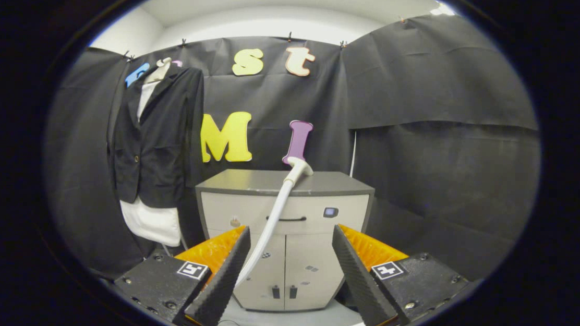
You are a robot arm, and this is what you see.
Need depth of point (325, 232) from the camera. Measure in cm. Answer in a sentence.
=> In camera coordinates, point (325, 232) has a depth of 48.0 centimeters.
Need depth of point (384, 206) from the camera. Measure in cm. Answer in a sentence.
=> In camera coordinates, point (384, 206) has a depth of 72.1 centimeters.
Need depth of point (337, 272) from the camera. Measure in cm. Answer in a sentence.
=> In camera coordinates, point (337, 272) has a depth of 52.0 centimeters.
